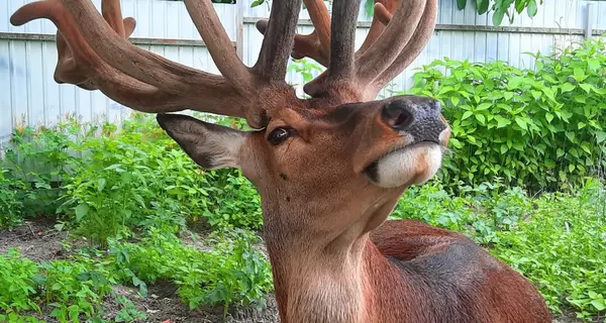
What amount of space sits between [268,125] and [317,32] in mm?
1111

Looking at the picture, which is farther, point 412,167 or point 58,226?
point 58,226

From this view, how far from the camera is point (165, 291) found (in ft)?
16.2

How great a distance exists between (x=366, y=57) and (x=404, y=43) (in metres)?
0.21

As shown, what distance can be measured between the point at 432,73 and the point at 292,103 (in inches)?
260

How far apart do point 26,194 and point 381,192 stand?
542 centimetres

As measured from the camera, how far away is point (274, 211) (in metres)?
2.96

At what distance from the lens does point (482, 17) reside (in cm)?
1036

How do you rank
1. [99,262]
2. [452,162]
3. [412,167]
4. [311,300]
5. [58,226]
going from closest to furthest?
[412,167]
[311,300]
[99,262]
[58,226]
[452,162]

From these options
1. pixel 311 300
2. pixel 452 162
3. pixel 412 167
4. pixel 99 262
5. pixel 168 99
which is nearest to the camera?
pixel 412 167

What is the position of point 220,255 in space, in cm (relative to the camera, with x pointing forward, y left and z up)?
(506, 56, -64)

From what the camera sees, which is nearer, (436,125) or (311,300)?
(436,125)

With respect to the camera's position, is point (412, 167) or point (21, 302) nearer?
point (412, 167)

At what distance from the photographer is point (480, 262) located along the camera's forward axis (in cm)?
352

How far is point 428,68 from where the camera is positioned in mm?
9562

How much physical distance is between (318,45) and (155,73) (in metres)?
1.10

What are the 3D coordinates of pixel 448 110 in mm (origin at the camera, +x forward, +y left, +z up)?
(9164, -1795, 627)

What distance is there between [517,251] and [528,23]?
6.08 m

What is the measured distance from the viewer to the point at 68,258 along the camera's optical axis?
562cm

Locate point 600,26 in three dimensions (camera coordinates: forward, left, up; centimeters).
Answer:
(1098, -438, 199)

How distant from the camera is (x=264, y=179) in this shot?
3.05 m

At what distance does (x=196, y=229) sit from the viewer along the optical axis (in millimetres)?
6660

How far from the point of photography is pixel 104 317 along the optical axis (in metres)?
4.32
